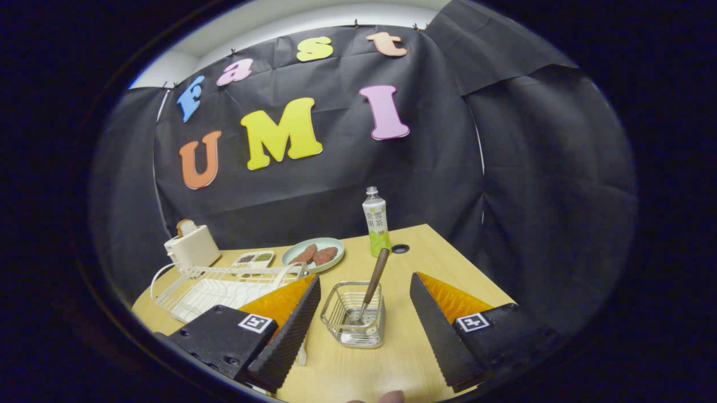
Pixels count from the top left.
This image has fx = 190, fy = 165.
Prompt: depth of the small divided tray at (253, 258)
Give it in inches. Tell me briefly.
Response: 21.5 inches.

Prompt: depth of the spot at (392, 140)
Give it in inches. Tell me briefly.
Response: 28.7 inches.

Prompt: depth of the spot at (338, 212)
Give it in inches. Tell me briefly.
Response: 30.6 inches.

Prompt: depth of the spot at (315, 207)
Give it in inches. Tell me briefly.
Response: 30.1 inches.

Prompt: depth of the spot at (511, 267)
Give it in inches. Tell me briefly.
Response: 22.8 inches.

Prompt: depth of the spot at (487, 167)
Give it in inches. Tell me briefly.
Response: 27.5 inches.

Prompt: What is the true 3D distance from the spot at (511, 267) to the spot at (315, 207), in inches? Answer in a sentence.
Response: I'd say 38.2 inches.

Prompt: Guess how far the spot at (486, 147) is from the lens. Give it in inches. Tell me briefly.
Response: 26.1 inches, roughly.

